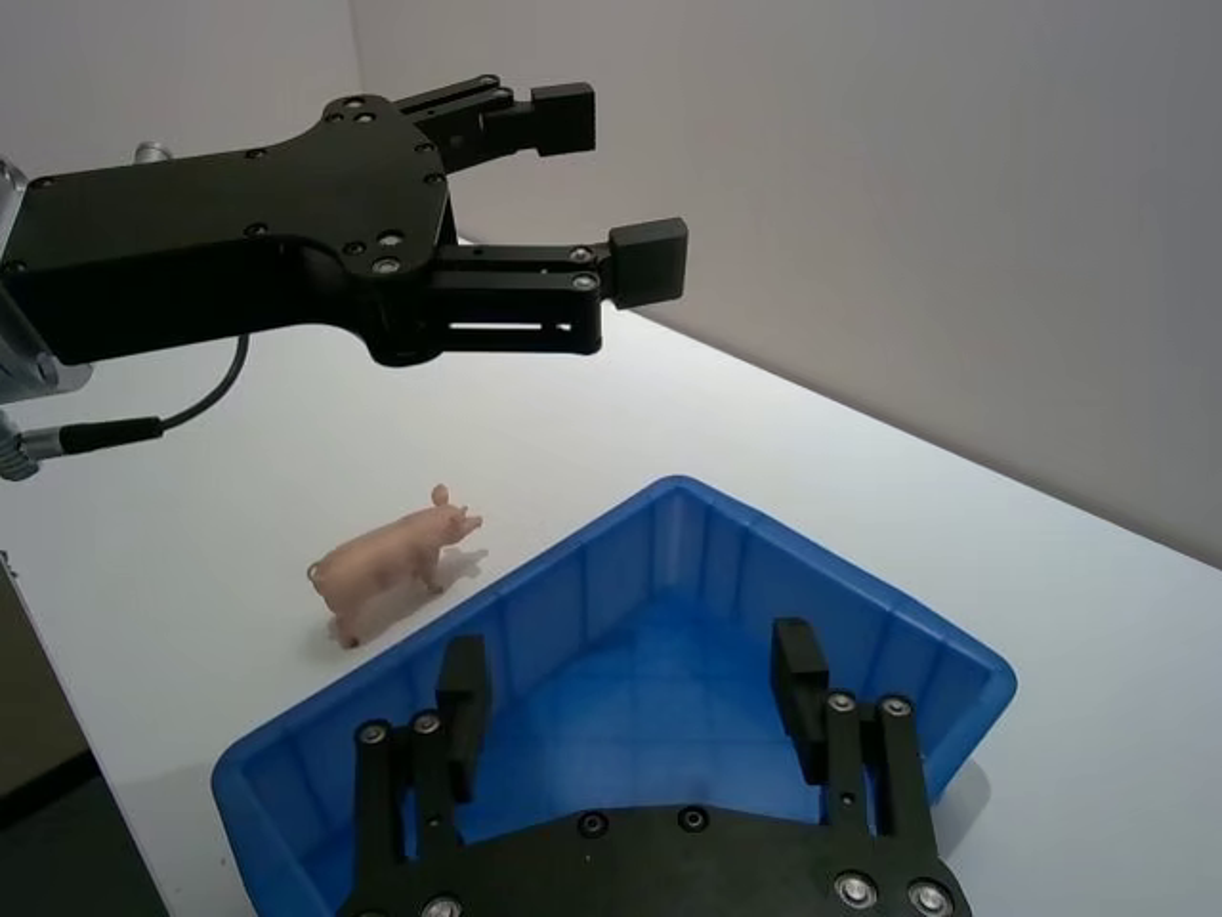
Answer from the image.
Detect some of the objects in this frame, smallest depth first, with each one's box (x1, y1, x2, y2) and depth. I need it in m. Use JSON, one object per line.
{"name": "pink toy pig", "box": [307, 485, 483, 648], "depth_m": 0.365}
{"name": "blue plastic bin", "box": [212, 478, 1016, 917], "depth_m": 0.368}

